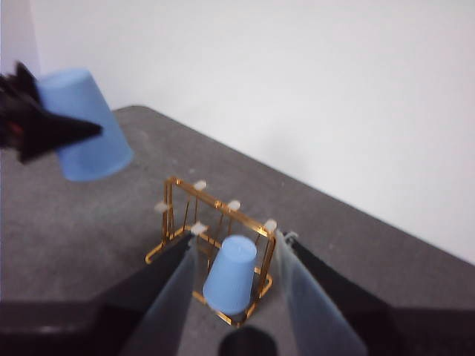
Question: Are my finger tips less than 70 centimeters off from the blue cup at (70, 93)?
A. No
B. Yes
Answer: B

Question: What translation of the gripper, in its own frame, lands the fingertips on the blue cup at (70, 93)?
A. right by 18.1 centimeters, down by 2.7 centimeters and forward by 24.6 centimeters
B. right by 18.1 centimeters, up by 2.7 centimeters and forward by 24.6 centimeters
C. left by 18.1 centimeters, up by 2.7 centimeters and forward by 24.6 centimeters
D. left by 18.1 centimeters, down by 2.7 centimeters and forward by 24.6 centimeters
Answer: C

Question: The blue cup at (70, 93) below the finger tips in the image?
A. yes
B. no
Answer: B

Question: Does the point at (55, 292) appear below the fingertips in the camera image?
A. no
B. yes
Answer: B

